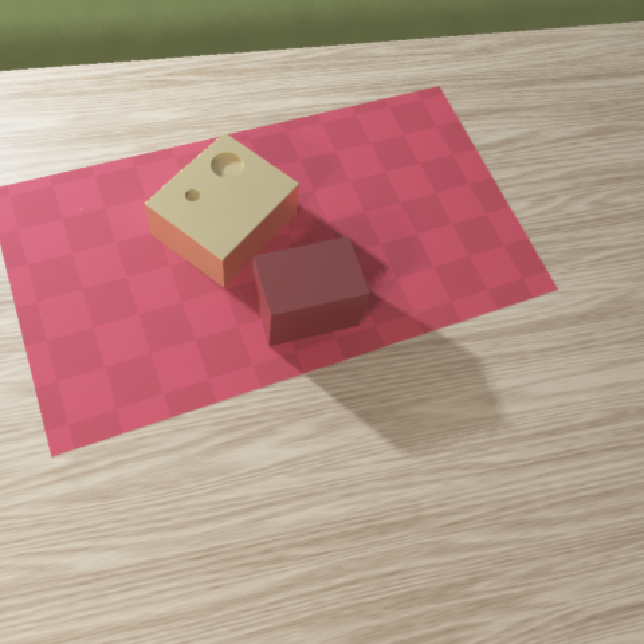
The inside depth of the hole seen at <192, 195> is 0.4 cm.
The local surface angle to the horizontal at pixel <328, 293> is 0°.
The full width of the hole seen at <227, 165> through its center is 2.5 cm.
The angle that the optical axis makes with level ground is 64°.
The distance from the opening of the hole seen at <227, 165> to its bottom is 0.5 cm.
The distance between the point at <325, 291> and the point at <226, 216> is 9.9 cm.
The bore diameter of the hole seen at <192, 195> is 1.1 cm.
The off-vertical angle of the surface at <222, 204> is 90°.
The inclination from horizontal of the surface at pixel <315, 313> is 90°.
